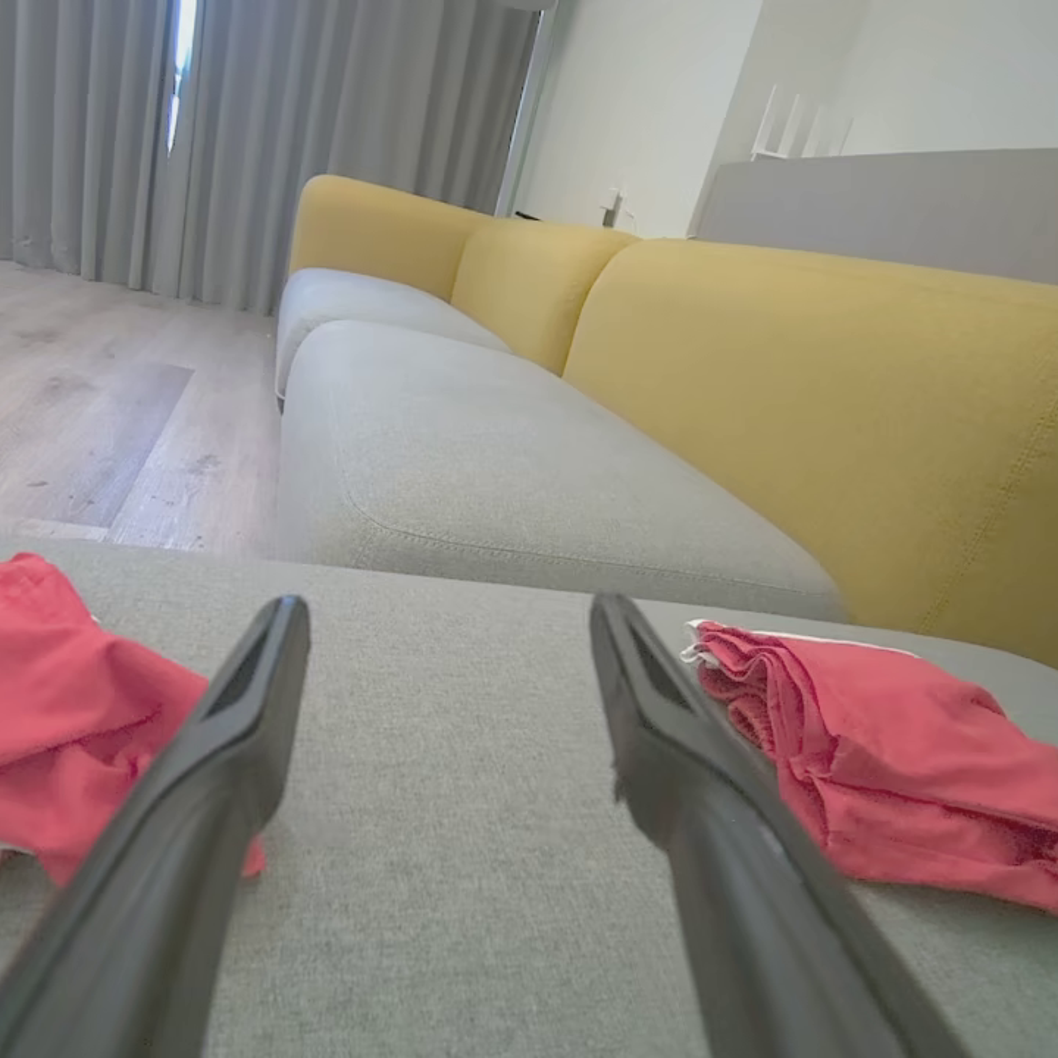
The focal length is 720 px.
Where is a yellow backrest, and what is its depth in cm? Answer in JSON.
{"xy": [969, 428], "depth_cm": 70.1}
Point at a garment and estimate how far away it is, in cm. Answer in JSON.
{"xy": [936, 803], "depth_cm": 26.4}
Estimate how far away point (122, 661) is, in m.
0.20
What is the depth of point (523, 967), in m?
0.20
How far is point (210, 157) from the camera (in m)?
3.15
